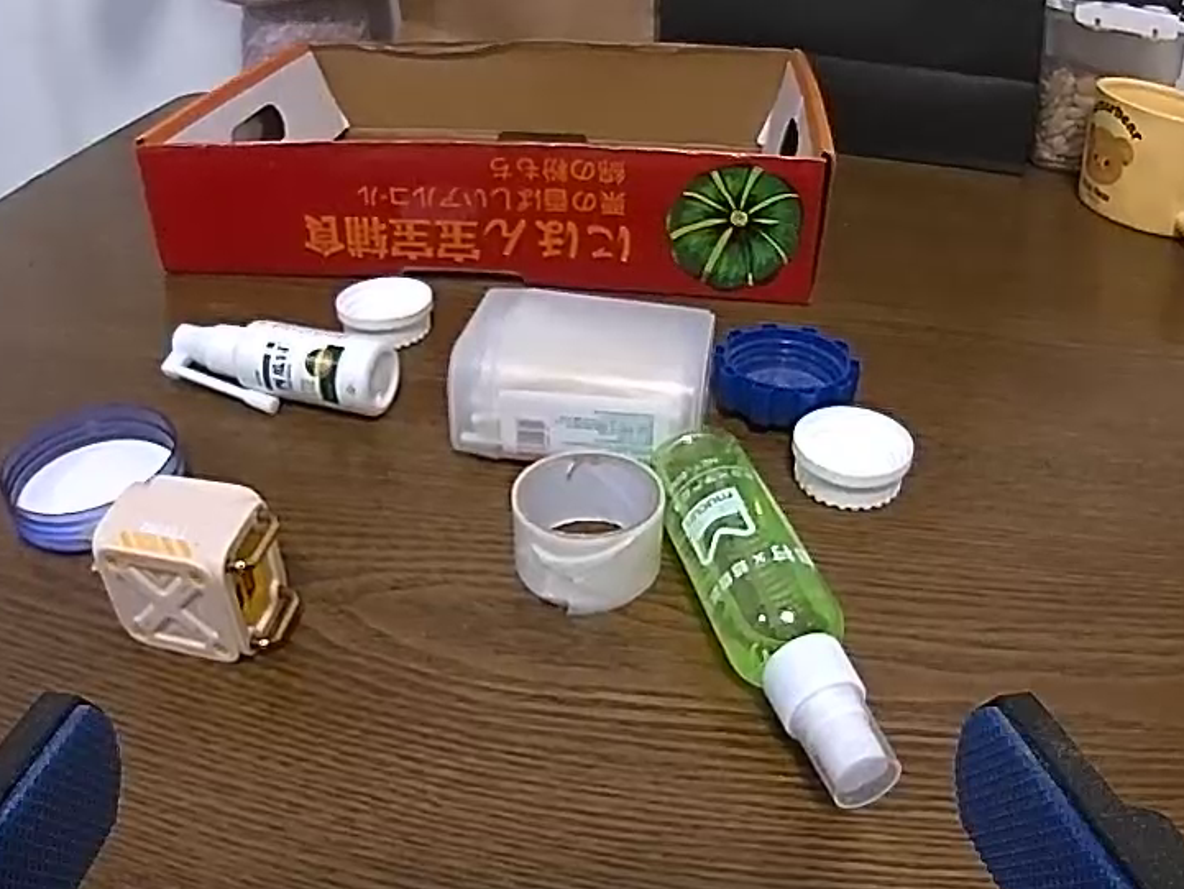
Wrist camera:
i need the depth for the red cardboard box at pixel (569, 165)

421 millimetres

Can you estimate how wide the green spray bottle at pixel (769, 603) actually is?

30 millimetres

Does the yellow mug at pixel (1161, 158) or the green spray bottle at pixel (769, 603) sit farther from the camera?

The yellow mug

